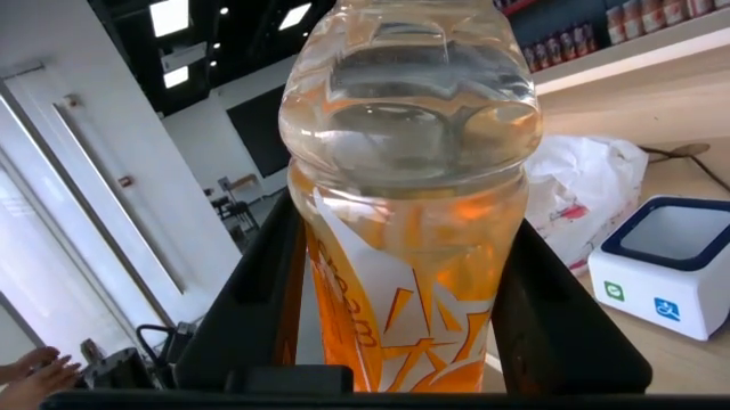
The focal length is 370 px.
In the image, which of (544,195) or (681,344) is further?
(544,195)

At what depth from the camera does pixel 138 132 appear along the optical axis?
2662 millimetres

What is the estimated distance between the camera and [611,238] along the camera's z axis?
369 mm

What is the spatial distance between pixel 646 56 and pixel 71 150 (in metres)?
3.071

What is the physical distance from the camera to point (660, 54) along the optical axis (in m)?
0.488

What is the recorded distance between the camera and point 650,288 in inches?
12.21

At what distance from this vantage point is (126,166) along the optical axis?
8.685 feet

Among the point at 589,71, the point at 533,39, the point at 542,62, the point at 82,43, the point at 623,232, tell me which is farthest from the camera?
the point at 82,43

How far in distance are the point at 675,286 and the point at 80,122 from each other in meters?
3.168

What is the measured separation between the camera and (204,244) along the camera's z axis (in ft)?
9.578

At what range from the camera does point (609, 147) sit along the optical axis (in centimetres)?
54.3

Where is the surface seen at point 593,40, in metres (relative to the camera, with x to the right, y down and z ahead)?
(1.077, -0.767, 1.734)

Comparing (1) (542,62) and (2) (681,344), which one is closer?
(2) (681,344)

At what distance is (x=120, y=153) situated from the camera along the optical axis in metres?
2.628

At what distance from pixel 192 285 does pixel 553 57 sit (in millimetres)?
2856

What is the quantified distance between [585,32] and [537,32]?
0.369m

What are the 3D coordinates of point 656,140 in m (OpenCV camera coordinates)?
(0.504, -0.109, 0.638)

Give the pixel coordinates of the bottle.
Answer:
(412, 228)
